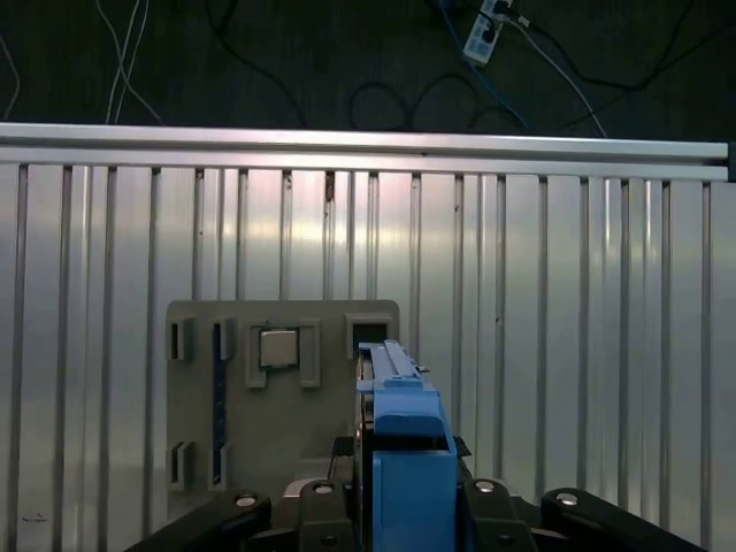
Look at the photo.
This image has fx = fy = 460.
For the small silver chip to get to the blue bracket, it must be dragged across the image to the right.
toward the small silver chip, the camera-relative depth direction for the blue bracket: farther
